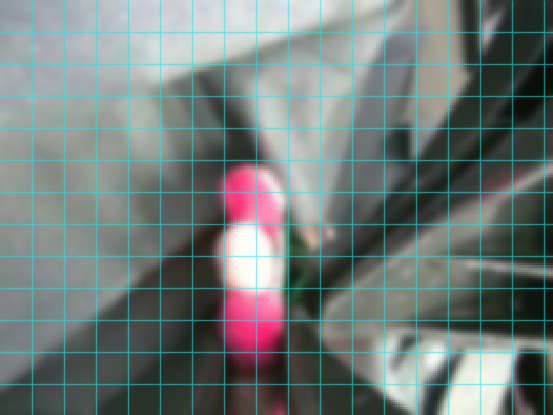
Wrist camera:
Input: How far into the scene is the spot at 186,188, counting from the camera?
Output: approximately 14 centimeters
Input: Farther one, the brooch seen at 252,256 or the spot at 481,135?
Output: the spot at 481,135
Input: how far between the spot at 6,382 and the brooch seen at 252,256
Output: approximately 5 centimeters
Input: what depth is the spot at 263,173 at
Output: approximately 14 centimeters
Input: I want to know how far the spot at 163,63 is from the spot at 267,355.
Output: approximately 6 centimeters
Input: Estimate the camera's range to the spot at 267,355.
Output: approximately 12 centimeters
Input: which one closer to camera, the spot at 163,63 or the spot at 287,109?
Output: the spot at 163,63
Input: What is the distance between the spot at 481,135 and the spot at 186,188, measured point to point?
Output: approximately 8 centimeters
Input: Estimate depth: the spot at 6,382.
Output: approximately 10 centimeters
